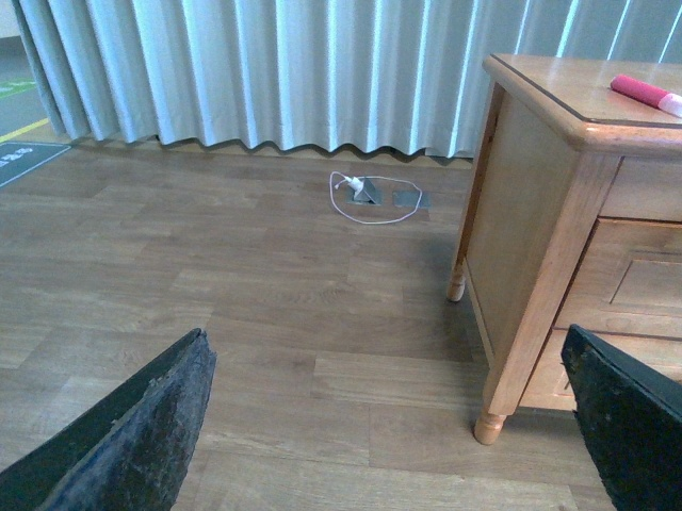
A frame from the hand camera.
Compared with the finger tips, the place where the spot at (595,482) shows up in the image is lower.
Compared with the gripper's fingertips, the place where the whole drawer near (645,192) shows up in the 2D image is higher.
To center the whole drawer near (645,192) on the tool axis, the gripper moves 288 mm to the right and 80 mm down.
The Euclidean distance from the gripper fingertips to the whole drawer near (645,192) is 431 mm.
